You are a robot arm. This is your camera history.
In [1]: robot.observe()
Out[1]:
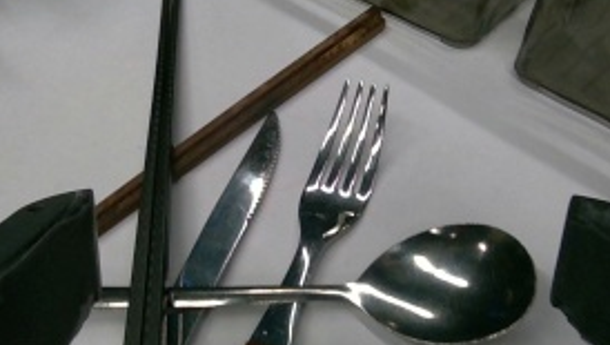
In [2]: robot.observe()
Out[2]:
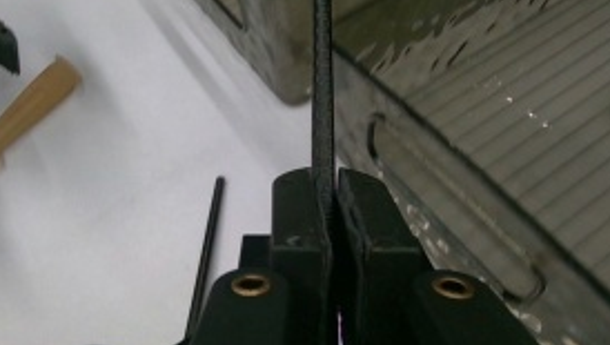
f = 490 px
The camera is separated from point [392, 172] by 20.6 cm.
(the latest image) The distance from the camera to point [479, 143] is 24.7 cm.
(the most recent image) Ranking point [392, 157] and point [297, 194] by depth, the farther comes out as point [392, 157].
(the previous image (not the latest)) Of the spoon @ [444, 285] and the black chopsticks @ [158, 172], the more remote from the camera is the black chopsticks.
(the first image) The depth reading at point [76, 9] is 27.5 cm.
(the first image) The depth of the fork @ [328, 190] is 18.1 cm.
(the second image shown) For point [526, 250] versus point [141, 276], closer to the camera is point [526, 250].
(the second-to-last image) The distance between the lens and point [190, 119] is 21.3 cm.
